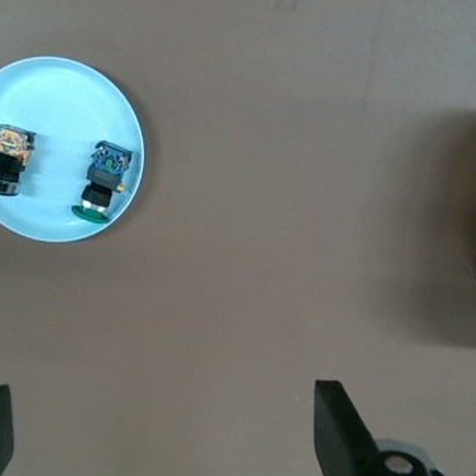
pointing at the light-blue plate at (54,97): required horizontal and vertical move
Use centimeters.
Answer:
left by 13.4 / up by 13.3
please estimate depth for the light-blue plate at (54,97)
Use centimeters.
Answer:
51.3
